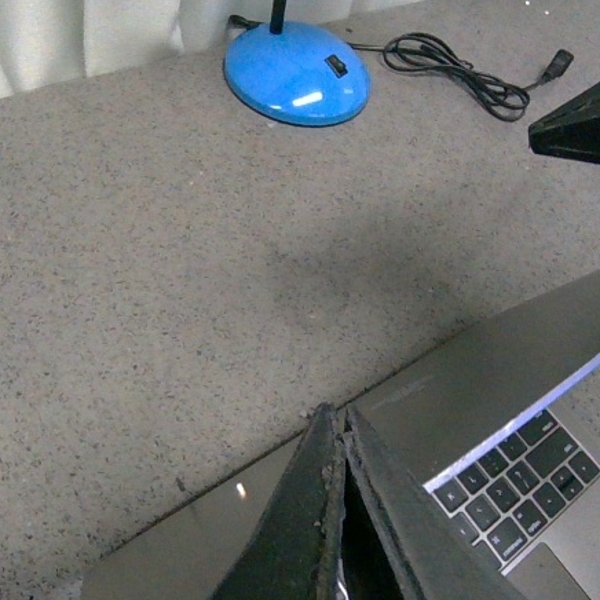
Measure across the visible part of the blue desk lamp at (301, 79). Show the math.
Physical size ~ 12.6 cm
Edges: (252, 29), (343, 121)
Apparent size = sqrt((343 - 252)**2 + (121 - 29)**2) = 129 px
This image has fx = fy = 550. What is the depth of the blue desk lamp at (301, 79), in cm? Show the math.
Distance = focal length * physical size / apparent size = 550 * 12.6 / 129 = 53.7 cm
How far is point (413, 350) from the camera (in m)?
0.384
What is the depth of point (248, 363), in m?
0.357
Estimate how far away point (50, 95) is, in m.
0.461
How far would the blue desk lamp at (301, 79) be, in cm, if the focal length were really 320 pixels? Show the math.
Distance = focal length * physical size / apparent size = 320 * 12.6 / 129 = 31.3 cm
